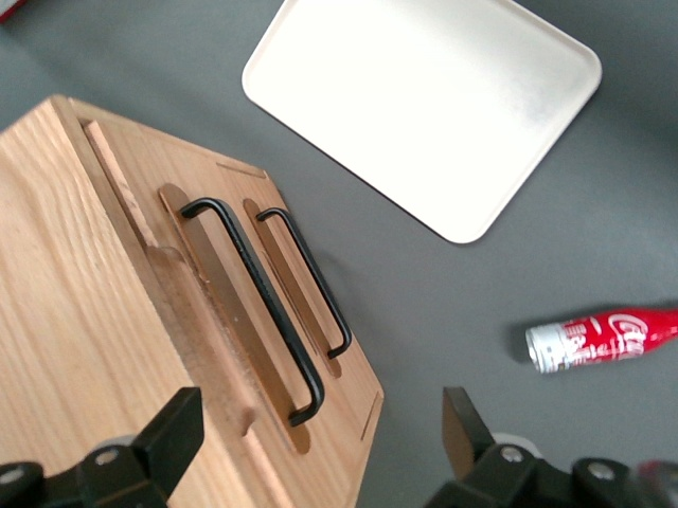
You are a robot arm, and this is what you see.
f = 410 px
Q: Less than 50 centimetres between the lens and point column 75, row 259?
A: Yes
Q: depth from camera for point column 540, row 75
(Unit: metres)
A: Somewhere near 0.477 metres.
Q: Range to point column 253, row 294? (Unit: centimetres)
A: 31.5 centimetres.
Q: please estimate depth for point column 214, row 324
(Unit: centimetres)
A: About 25.7 centimetres.
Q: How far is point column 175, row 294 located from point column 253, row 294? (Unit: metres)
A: About 0.079 metres apart.
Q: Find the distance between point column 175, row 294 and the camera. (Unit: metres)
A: The camera is 0.242 metres from point column 175, row 294.
